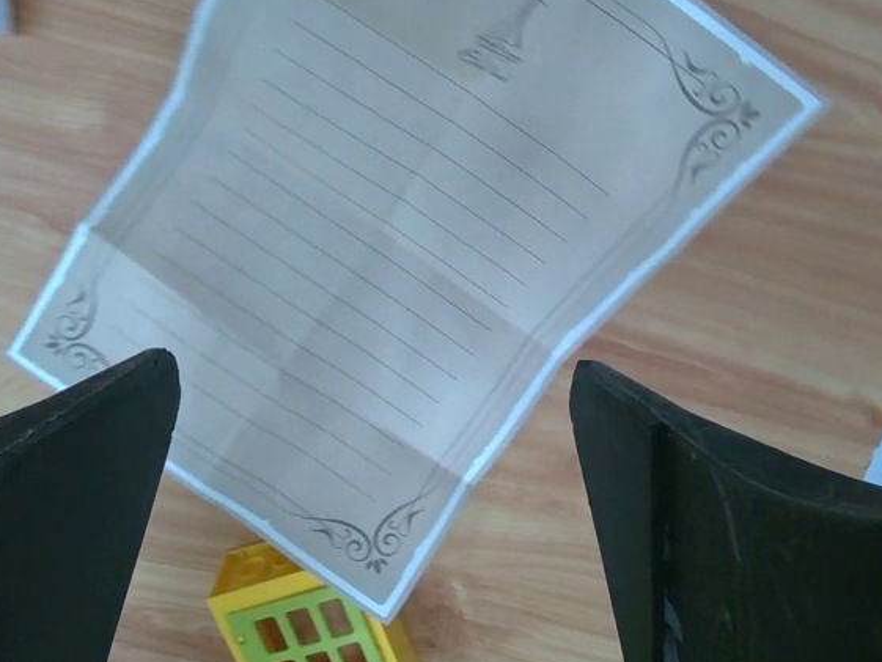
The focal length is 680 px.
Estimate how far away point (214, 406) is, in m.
0.27
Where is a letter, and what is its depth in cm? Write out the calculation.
Position in the image: (414, 217)
Edge pixels: (182, 55), (580, 342)
Apparent size = sqrt((580 - 182)^2 + (342 - 55)^2) = 491 px
Actual size: about 18.6 cm
Distance from the camera = focal length * actual size / apparent size = 680 * 18.6 / 491 = 25.8 cm
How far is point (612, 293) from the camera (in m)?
0.26
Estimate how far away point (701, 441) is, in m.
0.09
